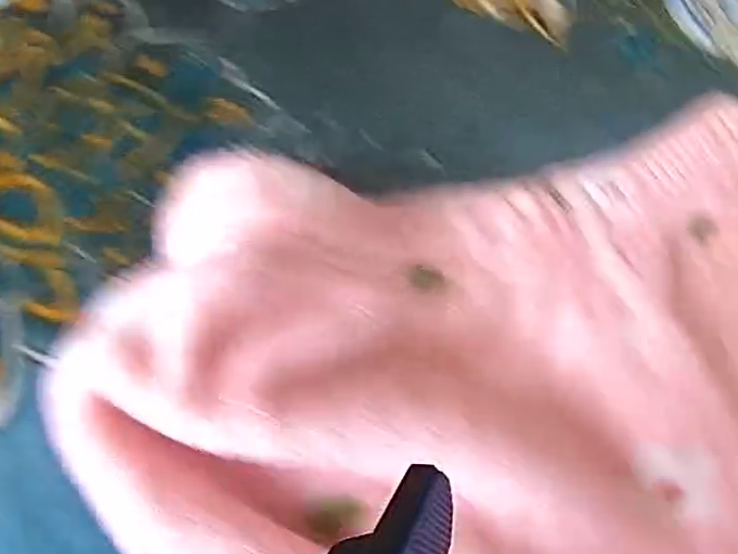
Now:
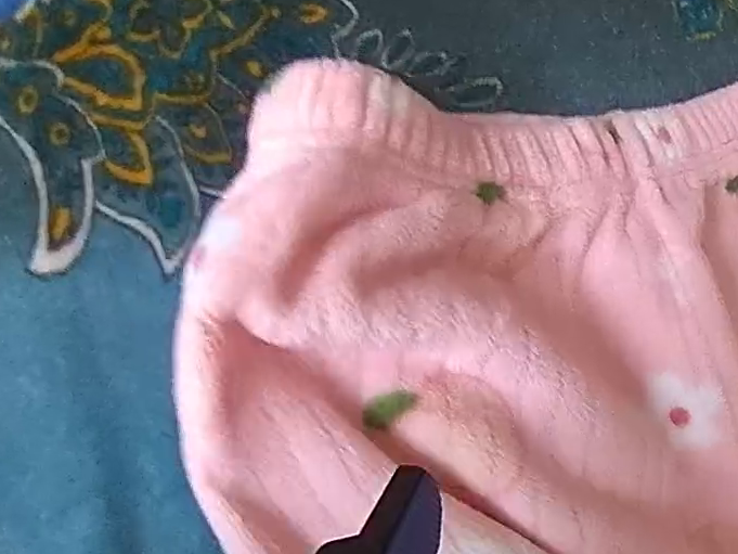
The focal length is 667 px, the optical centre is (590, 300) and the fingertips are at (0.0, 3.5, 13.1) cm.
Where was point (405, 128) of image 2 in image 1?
[324, 225]
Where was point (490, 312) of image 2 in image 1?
[439, 409]
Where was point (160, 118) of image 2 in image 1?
[77, 248]
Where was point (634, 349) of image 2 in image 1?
[610, 425]
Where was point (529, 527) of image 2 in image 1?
out of view
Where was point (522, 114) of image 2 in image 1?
[455, 186]
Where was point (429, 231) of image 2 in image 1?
[360, 328]
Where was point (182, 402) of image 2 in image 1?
[135, 550]
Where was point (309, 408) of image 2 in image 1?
[251, 534]
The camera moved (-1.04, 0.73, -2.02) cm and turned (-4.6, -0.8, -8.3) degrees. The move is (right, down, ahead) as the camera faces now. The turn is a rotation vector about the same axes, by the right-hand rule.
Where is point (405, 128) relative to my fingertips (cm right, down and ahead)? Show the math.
In image 1: (324, 225)
Lens distortion: too large to triangulate
Depth by eye ≈ 19.2 cm
Right of the camera ≈ -5.6 cm
Down from the camera ≈ -5.2 cm
Offset = (right, down, depth) - fingertips = (-5.6, -5.2, 19.2) - (0.0, 3.5, 13.1) = (-5.6, -8.7, 6.1) cm
Between the fingers? no
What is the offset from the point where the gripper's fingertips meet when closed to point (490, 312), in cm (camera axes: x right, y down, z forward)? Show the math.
In image 1: (439, 409)
Lens distortion: small
Without the rotation = (439, 409) rotated by (4.6, 0.8, 8.3) degrees = (440, 333)
Parallax in x = 440 - 490 = -50 px
Pixels from centre = 440 - 590 = -150 px
Depth = (focal length × move right - pixels from centre × move ahead) / parallax = (667 × (-1.04) - (-150) × (-2.02)) / (-50) = (-693.68 - 303) / (-50) = -996.68 / (-50) = 19.9 cm
Right of the camera = (x - centre x) × depth / focal length = (490 - 590) × 19.9 / 667 = -3.0 cm
Down from the camera = (y - centre y) × depth / focal length = (312 - 300) × 19.9 / 667 = 0.4 cm
Offset = (right, down, depth) - fingertips = (-3.0, 0.4, 19.9) - (0.0, 3.5, 13.1) = (-3.0, -3.1, 6.8) cm
Between the fingers? no
